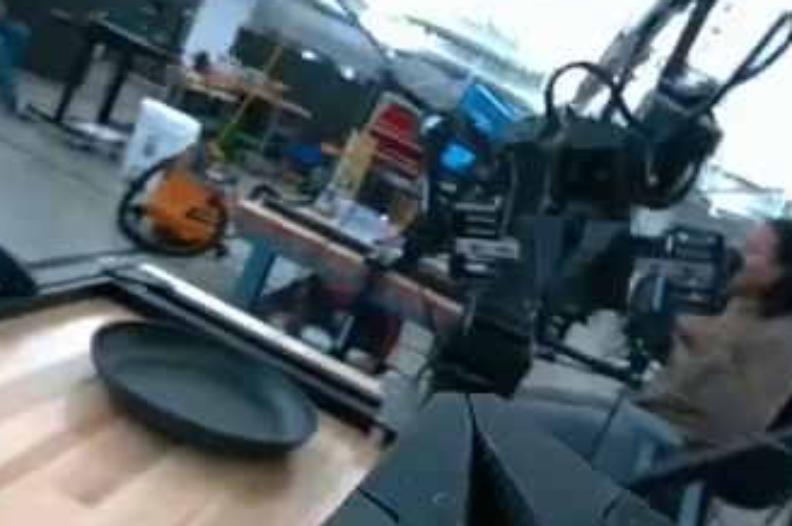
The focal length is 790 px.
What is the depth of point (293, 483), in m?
0.60
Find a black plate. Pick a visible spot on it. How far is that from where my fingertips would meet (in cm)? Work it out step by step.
Where the fingertips would meet: pixel (476, 429), depth ≈ 11.0 cm
Black plate: pixel (201, 384), depth ≈ 68.3 cm
Ahead = object depth - fingertip depth = 68.3 - 11.0 = 57.3 cm
Right of the fingertips ≈ -18.6 cm
Down from the fingertips ≈ 6.1 cm
Total distance = √(ahead² + right² + down²) = √(57.3² + (-18.6)² + 6.1²) = 60.6 cm
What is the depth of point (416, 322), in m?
1.73
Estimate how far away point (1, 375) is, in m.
0.55
